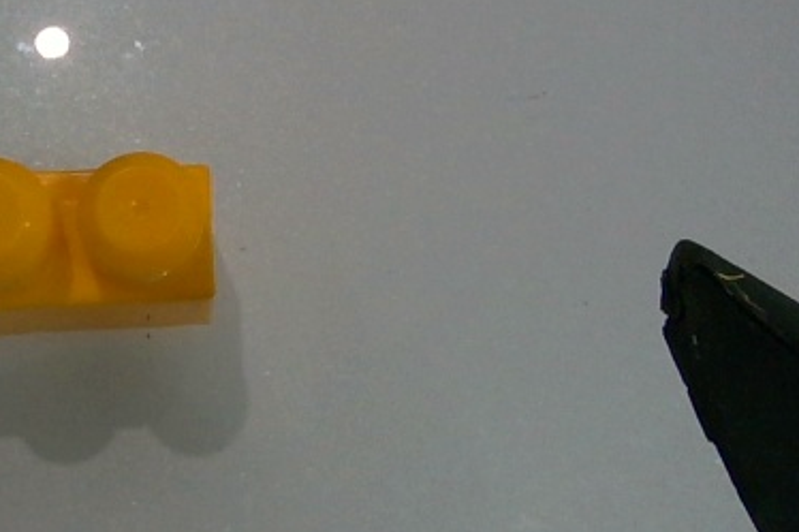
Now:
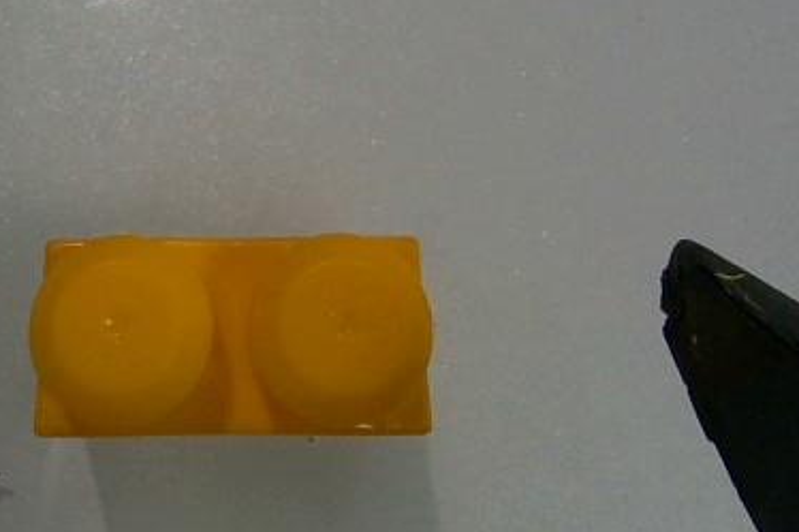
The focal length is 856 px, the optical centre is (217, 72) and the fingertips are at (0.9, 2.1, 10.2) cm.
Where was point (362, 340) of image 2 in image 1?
[151, 218]
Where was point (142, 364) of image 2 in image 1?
out of view
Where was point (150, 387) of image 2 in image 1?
[4, 256]
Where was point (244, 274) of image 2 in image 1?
[79, 190]
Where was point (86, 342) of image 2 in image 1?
out of view
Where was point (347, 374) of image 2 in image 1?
[139, 238]
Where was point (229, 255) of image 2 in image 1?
[72, 181]
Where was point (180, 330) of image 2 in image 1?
[26, 217]
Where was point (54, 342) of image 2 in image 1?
out of view
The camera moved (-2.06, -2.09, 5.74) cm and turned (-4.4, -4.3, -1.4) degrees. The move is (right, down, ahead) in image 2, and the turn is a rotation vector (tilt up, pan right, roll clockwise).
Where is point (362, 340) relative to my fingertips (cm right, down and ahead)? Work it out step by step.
Same point in image 1: (151, 218)
Lens distortion: small
With the camera's turn undone = (151, 218) rotated by (4.4, 4.3, 1.4) degrees = (213, 150)
Shift in y = 150 − 340 = -190 px
Pixels from centre = 150 − 72 = 78 px
Depth = (focal length × move down − pixels from centre × move ahead) ÷ shift = (856 × (-2.09) − 78 × 5.74) ÷ (-190) = (-1789.04 − 447.72) ÷ (-190) = -2236.76 ÷ (-190) = 11.8 cm
Right of the camera = (x − centre x) × depth ÷ focal length = (362 − 217) × 11.8 ÷ 856 = 2.0 cm
Down from the camera = (y − centre y) × depth ÷ focal length = (340 − 72) × 11.8 ÷ 856 = 3.7 cm
From the fingertips = (right, down, depth) − fingertips = (2.0, 3.7, 11.8) − (0.9, 2.1, 10.2) = (1.1, 1.6, 1.6) cm
Is that point where the fingertips would close? no
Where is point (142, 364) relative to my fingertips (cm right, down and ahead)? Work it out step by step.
Same point in image 1: out of view, so can't triangulate
Depth by eye ≈ 11.6 cm
Right of the camera = (x − centre x) × depth ÷ focal length = (142 − 217) × 11.6 ÷ 856 = -1.0 cm
Down from the camera = (y − centre y) × depth ÷ focal length = (364 − 72) × 11.6 ÷ 856 = 4.0 cm
From the fingertips = (right, down, depth) − fingertips = (-1.0, 4.0, 11.6) − (0.9, 2.1, 10.2) = (-1.9, 1.9, 1.4) cm
Is that point where the fingertips would close? no
